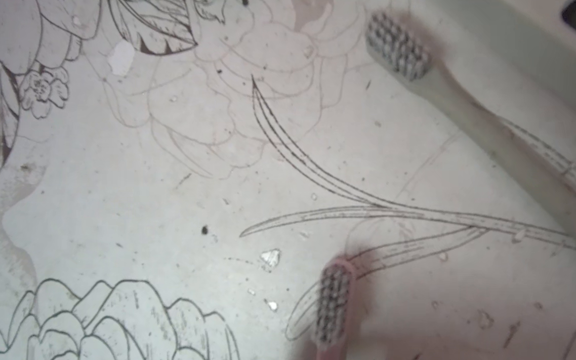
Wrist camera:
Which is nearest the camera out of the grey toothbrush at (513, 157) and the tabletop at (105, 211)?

the grey toothbrush

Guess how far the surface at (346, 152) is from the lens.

104mm

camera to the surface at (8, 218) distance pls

148mm

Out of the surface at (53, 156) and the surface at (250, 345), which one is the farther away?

the surface at (53, 156)

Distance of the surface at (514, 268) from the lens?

87mm

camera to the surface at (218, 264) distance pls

116mm

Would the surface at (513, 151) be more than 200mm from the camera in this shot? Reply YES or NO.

NO

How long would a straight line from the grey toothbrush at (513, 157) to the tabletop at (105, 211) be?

136mm

